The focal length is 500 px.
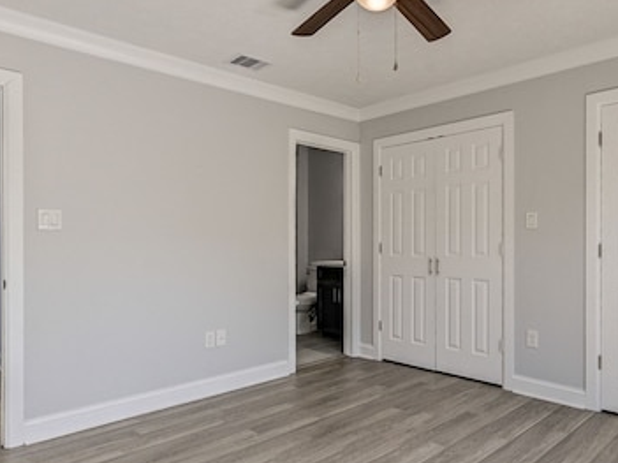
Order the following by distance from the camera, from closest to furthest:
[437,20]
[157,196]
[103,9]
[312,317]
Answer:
1. [437,20]
2. [103,9]
3. [157,196]
4. [312,317]

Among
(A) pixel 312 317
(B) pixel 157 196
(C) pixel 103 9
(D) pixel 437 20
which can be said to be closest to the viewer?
(D) pixel 437 20

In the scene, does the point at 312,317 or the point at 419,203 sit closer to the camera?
the point at 419,203

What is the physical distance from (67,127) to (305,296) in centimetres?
366

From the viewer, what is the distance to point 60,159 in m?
3.22

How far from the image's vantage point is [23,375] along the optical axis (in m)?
3.04

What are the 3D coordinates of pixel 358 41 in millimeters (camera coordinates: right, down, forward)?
(331, -1234, 3270)

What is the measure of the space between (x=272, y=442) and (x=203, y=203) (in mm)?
1835

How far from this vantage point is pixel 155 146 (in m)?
3.63

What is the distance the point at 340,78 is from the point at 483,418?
2747 millimetres

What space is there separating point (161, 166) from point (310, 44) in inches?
53.0

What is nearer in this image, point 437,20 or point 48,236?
point 437,20

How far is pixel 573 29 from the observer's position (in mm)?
3015

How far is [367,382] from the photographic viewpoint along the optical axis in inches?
161

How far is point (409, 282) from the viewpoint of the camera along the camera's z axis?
4.57 m

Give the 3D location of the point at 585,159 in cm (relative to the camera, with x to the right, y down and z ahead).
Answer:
(193, -50, 335)

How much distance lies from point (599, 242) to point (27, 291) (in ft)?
12.0

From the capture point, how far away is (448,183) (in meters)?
4.23

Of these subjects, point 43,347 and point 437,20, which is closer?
point 437,20

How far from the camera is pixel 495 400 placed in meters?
3.56

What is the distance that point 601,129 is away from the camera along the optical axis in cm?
328

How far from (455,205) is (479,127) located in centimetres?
66

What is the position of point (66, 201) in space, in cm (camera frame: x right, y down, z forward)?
(-150, -18, 324)
